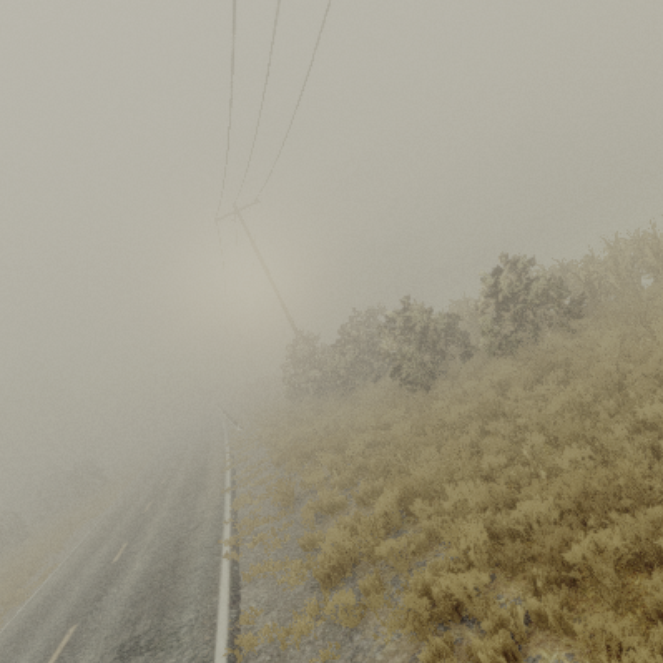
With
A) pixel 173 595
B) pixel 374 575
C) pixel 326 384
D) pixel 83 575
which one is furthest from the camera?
pixel 326 384

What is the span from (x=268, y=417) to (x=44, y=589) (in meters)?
13.9

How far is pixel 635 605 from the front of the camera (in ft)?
16.5

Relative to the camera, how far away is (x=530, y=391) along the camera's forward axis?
11.8m

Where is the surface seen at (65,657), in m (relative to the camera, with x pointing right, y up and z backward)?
(-5.03, -6.17, -10.11)

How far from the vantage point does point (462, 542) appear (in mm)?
6247

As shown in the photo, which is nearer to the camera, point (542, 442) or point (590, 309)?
point (542, 442)

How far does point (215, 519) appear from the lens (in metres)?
14.8

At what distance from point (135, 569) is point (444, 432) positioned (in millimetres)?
8715

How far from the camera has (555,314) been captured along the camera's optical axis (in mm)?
16457

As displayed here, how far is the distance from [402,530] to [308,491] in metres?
5.20

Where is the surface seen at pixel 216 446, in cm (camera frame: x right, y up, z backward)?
(-676, -677, -3130)

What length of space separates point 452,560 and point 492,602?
3.34ft

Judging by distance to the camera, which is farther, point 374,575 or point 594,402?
point 594,402

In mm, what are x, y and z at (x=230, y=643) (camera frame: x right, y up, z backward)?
(-1450, -4453, -7647)

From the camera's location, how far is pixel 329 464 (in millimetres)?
13139

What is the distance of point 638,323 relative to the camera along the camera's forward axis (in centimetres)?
1198

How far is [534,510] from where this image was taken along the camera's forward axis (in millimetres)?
6505

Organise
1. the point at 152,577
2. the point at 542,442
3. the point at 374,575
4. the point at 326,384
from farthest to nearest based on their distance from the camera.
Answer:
the point at 326,384
the point at 152,577
the point at 542,442
the point at 374,575

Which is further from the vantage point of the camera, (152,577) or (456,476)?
(152,577)
